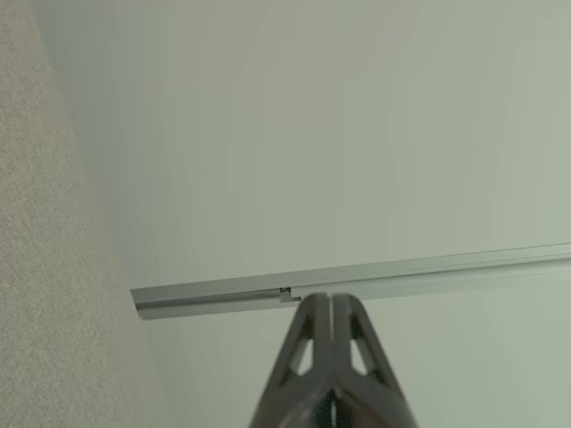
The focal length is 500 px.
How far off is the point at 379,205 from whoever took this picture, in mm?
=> 734 millimetres
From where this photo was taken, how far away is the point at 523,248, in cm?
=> 75.8 centimetres
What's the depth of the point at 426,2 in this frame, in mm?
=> 628 millimetres
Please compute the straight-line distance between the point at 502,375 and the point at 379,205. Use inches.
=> 16.7 inches
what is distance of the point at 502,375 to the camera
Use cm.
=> 86.1 centimetres
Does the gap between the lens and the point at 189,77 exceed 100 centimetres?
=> no
